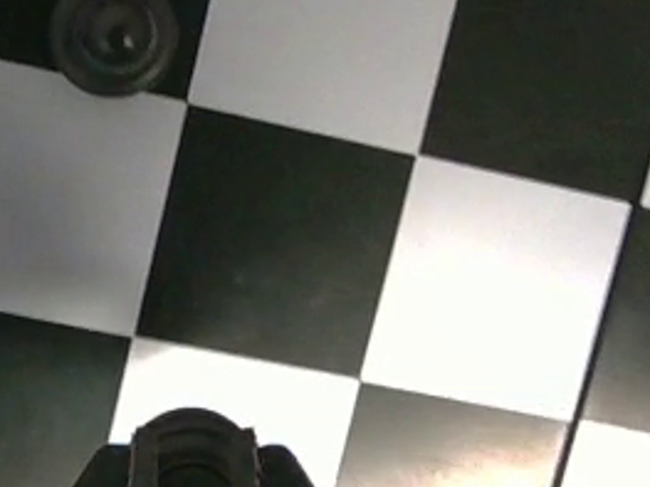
point <216, 184> distance from viewpoint = 125 mm
distance from point <216, 184> to point <379, 394> = 37 mm
range to point <379, 394> = 136 mm
point <179, 156> distance from viewpoint = 123 mm
point <213, 6> to point <379, 292> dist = 44 mm
point <159, 233> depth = 125 mm
point <384, 416> range from camera = 137 mm
